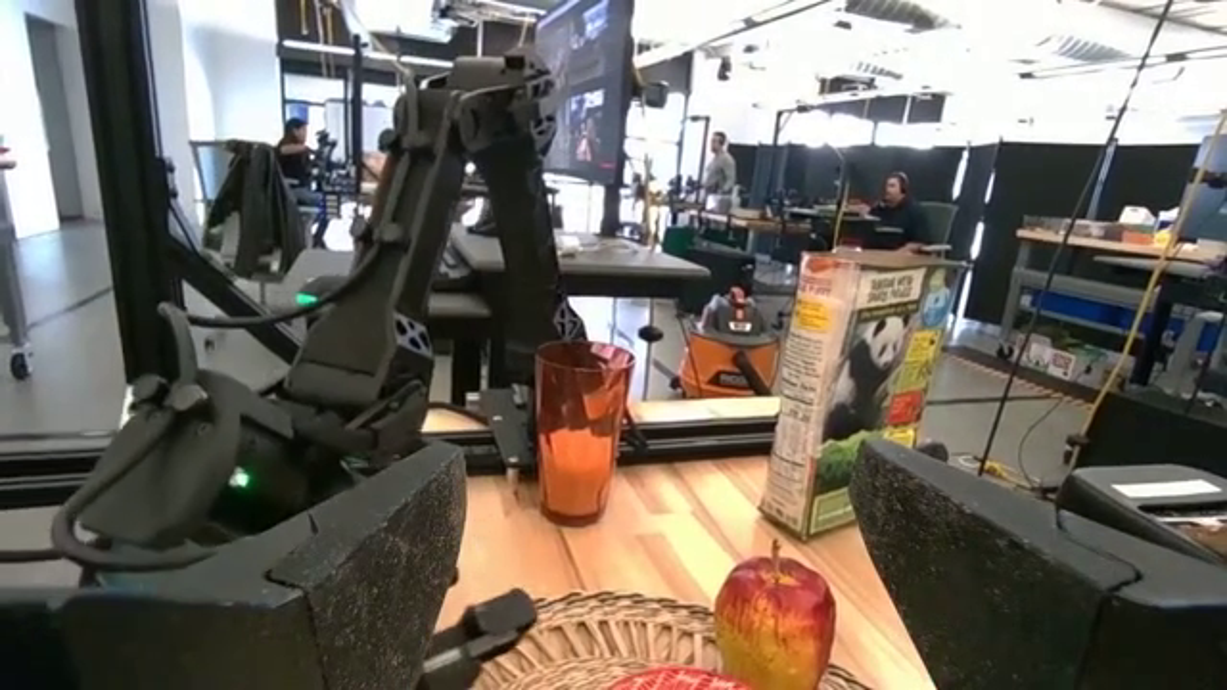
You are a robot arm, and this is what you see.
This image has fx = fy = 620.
Does sliding the cereal box at (838, 390) across to the red apple bring it closer to the camera or take it farther from the camera?
Answer:
closer
To end up at the translucent orange cup, does the red apple have to move farther from the camera or closer to it?
Answer:
farther
Imagine someone sliding the translucent orange cup over to the cereal box at (838, 390). Right or left, in the image?
Answer:
right
Is the translucent orange cup wider than 0.05 metres in width? Return a boolean.
Answer:
true
To get to the translucent orange cup in this view, which way must the red apple slide, left or right?
Answer:
left
Which way in the image, up or down, should the robot move the red apple to put it at the translucent orange cup?
Answer:
up
